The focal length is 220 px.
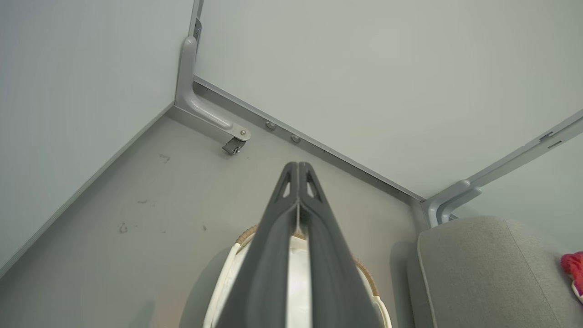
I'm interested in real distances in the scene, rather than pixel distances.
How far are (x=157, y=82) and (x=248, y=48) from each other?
0.791 feet

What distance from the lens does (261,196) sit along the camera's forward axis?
603 millimetres

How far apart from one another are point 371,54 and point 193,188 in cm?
53.1

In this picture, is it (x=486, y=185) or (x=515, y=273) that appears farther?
(x=486, y=185)

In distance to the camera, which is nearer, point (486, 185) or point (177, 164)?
point (177, 164)

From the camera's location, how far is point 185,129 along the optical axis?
2.020ft

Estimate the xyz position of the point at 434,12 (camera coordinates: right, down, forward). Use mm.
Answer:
(297, -298, 445)

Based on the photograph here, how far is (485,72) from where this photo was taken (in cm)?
50.5

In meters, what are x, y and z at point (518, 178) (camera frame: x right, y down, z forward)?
(0.753, 0.077, 0.702)

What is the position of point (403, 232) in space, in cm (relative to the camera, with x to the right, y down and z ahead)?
(40.2, 27.3, 78.4)

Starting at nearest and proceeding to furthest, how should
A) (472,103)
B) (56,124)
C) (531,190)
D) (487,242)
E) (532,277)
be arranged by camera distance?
(56,124) < (532,277) < (487,242) < (472,103) < (531,190)

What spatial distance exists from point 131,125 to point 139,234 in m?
0.211

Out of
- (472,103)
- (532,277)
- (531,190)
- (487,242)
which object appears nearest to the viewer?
(532,277)

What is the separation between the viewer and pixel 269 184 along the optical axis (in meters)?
0.637

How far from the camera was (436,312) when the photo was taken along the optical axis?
0.478 meters

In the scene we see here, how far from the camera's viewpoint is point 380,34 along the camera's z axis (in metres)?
0.493

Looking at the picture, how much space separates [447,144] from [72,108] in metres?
0.841

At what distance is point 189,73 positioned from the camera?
0.499 m

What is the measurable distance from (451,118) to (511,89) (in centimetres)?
14.1

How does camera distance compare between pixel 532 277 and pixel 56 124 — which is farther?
pixel 532 277

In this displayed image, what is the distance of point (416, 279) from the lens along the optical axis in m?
0.567

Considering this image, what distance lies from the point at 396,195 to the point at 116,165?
3.063 feet

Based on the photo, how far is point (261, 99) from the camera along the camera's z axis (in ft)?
2.177
